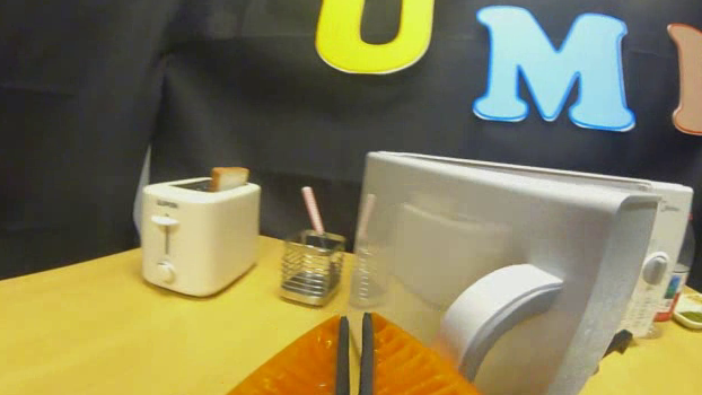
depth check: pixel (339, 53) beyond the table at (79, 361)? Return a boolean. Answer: True
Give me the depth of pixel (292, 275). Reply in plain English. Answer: From the lens, pixel (292, 275) is about 51.4 cm away.
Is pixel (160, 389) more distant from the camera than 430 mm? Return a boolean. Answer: False
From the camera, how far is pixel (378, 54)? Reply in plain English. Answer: The distance from the camera to pixel (378, 54) is 74.7 cm.
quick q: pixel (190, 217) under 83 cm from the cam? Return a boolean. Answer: True
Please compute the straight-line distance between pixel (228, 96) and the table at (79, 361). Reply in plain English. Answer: The direct distance between pixel (228, 96) and the table at (79, 361) works out to 78.7 cm.
